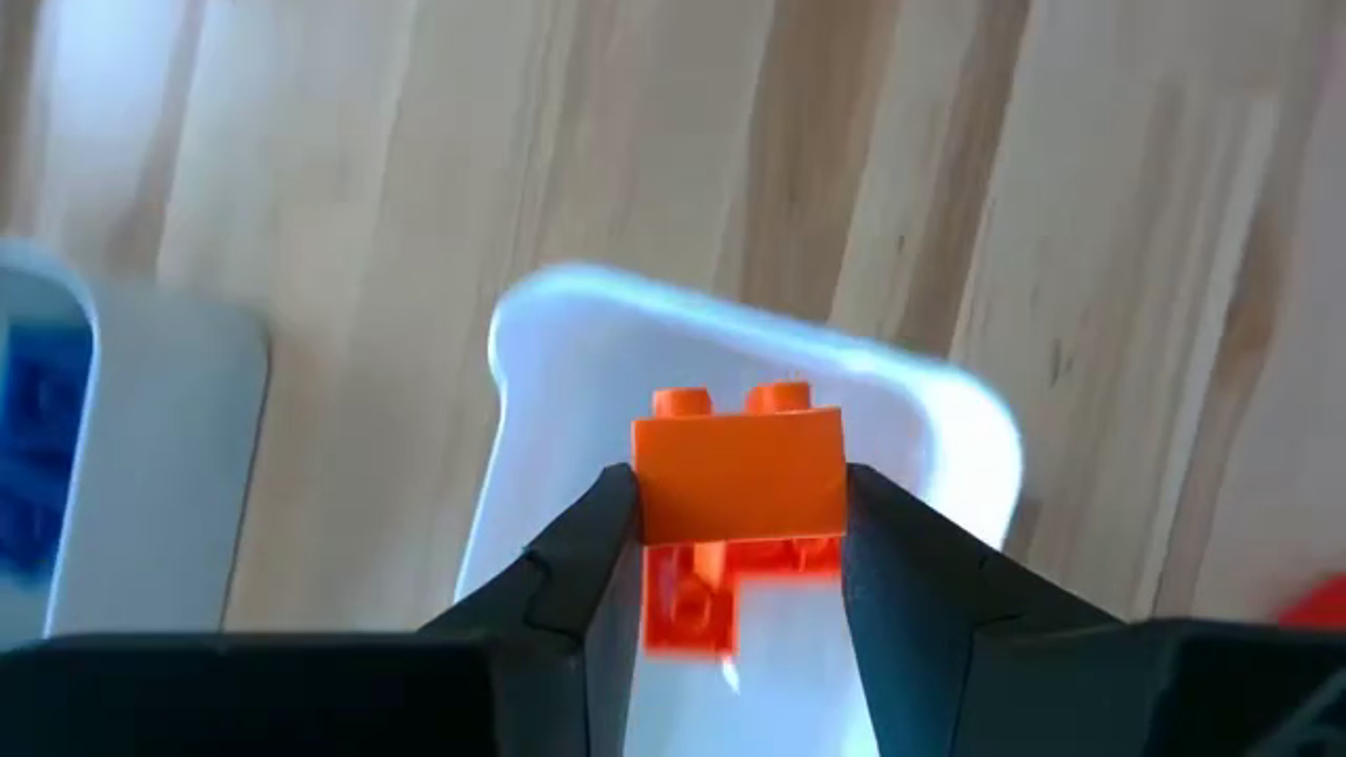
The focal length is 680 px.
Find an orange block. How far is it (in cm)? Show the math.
Position in the image: (741, 474)
Edge pixels: (634, 468), (844, 457)
Size in pixels = √((844 - 634)² + (468 - 457)²) = 210 px
Physical size ≈ 3.0 cm
Depth = focal length × physical size / size in pixels = 680 × 3.0 / 210 = 9.7 cm
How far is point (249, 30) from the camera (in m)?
0.266
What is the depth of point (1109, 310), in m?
0.237
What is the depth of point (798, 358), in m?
0.246
